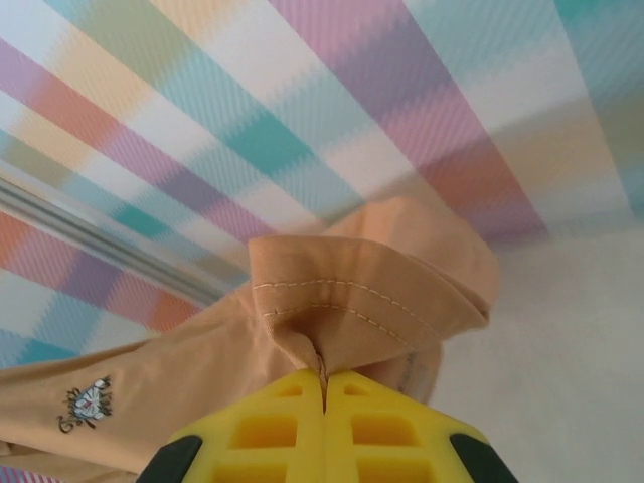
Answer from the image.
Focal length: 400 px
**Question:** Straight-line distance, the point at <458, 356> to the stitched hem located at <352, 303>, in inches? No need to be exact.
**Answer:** 18 in.

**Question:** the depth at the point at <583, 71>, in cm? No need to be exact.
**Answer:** 33 cm.

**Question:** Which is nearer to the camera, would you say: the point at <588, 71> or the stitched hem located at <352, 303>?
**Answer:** The stitched hem located at <352, 303>.

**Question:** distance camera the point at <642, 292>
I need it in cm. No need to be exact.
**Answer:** 40 cm.

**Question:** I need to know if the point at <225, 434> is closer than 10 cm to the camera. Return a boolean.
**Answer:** True

